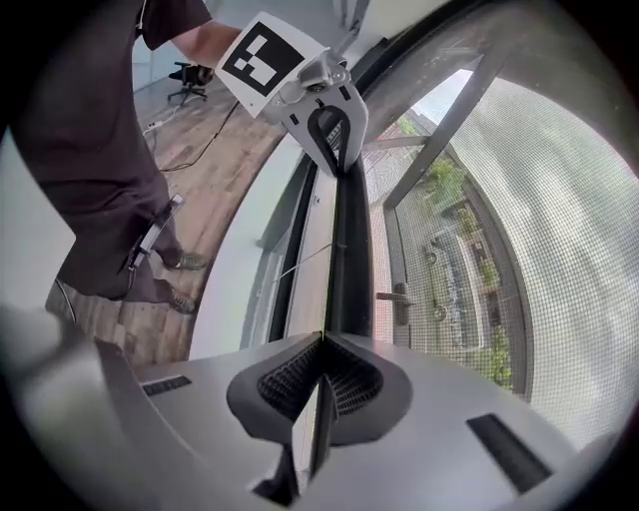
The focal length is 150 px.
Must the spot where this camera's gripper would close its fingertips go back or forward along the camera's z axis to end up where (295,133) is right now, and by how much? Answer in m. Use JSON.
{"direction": "forward", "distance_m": 0.040}

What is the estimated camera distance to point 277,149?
1559mm

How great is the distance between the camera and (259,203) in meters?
1.23

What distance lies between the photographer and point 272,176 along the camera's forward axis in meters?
1.39

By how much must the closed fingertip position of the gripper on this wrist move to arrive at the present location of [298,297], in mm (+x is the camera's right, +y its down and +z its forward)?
(-40, 23, 173)

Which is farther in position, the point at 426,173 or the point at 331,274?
the point at 426,173

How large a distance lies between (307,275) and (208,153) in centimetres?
186.0

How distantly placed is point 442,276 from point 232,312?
3.671 feet

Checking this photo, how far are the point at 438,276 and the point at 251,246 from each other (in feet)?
3.77

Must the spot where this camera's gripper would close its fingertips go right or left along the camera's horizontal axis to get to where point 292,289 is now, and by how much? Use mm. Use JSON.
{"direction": "left", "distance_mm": 50}

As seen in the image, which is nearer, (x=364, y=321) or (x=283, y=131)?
(x=364, y=321)

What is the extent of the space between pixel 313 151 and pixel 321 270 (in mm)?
250

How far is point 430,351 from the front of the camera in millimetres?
278

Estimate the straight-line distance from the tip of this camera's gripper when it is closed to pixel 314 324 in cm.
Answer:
21.2

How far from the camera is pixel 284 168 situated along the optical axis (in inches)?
59.07

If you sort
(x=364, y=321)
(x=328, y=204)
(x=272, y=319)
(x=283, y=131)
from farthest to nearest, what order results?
(x=283, y=131) > (x=328, y=204) > (x=272, y=319) > (x=364, y=321)

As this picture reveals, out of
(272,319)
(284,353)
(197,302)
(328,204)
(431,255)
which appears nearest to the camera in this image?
(284,353)

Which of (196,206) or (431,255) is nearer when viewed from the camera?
(431,255)

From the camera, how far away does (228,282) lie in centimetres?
93.8

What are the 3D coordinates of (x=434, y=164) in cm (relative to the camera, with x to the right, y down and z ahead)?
(33.2, -27.9, 34.3)

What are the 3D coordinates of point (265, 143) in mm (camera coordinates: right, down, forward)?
(-730, -1462, 1575)

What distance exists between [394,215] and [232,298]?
1.07 m

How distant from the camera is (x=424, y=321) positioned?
12.54 inches

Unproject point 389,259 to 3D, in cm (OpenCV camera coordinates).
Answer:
(22.6, 0.6, 48.3)

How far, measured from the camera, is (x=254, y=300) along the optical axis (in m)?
0.99

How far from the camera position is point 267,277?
1.07 metres

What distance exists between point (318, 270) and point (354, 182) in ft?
0.72
